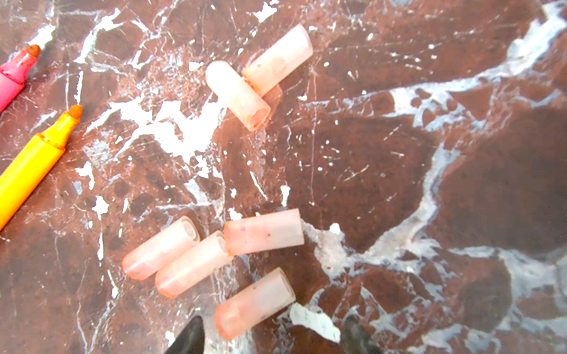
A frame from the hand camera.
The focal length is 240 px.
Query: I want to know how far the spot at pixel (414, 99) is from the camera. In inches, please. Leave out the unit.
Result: 4.9
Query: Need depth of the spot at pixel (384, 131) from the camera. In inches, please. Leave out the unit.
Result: 4.9
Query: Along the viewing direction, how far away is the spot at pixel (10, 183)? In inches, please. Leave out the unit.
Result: 5.2
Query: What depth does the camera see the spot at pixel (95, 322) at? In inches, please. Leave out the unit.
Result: 4.9
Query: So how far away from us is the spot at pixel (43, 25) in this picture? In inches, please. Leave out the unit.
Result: 6.5
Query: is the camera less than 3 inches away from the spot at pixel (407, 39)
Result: no
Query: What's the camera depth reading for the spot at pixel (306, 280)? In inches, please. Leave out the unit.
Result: 4.6
